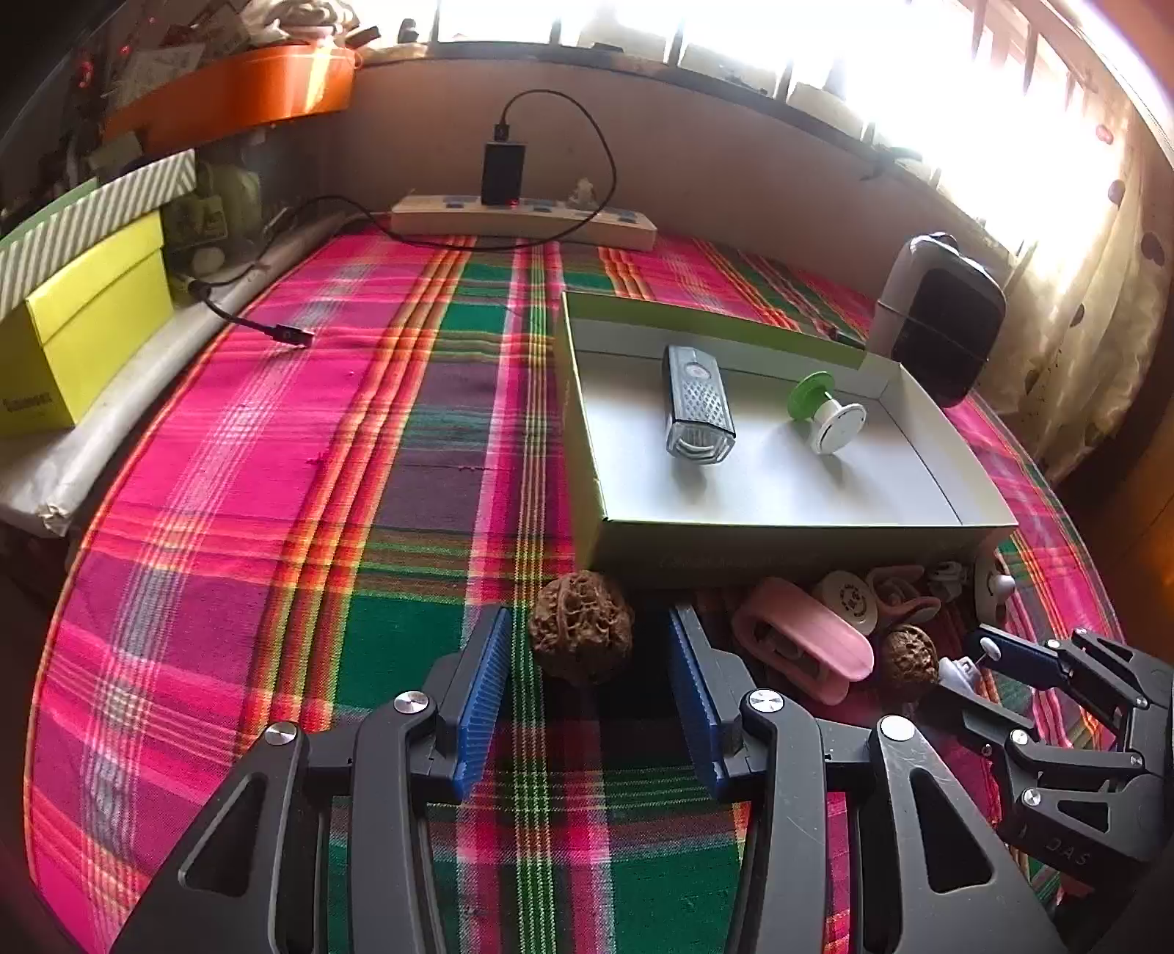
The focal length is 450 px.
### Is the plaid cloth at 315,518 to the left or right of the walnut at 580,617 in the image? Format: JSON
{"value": "left"}

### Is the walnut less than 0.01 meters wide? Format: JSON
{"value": false}

